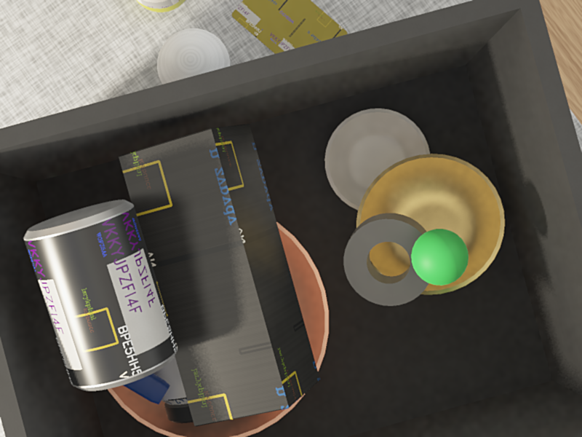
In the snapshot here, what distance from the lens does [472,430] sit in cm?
78.4

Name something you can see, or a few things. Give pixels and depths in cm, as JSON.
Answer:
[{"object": "ball", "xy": [190, 54], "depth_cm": 84.0}, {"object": "bowl", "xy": [437, 205], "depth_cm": 84.5}]

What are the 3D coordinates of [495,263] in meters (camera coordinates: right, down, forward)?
(0.172, 0.037, 0.893)

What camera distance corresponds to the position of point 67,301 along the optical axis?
0.674 meters

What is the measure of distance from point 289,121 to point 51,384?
29.3 centimetres

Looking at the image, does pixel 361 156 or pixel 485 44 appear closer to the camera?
pixel 485 44

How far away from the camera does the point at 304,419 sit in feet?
2.920

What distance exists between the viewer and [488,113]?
2.813 feet

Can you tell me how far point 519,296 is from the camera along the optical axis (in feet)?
2.927

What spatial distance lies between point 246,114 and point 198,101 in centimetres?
13.3

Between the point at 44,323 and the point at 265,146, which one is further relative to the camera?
the point at 265,146

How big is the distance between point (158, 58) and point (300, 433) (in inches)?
13.00

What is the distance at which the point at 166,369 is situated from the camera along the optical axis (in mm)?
804

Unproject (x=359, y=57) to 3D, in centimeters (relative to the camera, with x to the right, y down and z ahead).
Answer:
(4.5, -10.6, 70.1)

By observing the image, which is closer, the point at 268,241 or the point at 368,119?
the point at 268,241

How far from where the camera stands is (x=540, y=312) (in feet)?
2.842

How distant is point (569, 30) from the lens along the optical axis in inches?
72.00

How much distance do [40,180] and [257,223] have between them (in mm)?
246
